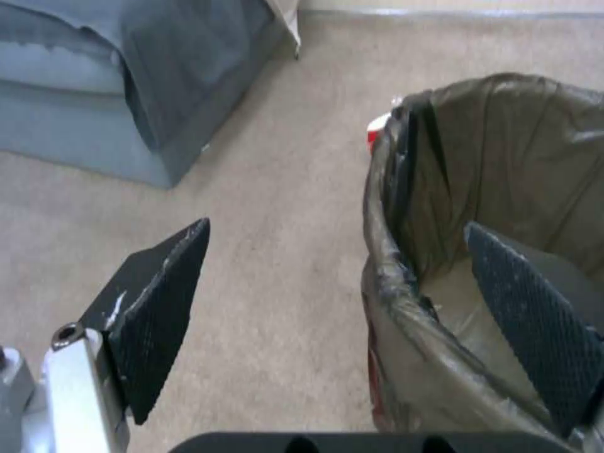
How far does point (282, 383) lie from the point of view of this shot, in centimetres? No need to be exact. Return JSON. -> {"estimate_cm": 39}
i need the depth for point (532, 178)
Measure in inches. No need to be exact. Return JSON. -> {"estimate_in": 11}
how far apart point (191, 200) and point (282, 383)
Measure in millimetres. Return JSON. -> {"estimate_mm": 338}
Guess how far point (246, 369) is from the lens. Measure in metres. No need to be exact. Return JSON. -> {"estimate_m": 0.40}
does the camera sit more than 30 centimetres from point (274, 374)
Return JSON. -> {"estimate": true}
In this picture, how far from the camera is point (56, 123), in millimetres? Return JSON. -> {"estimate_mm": 606}
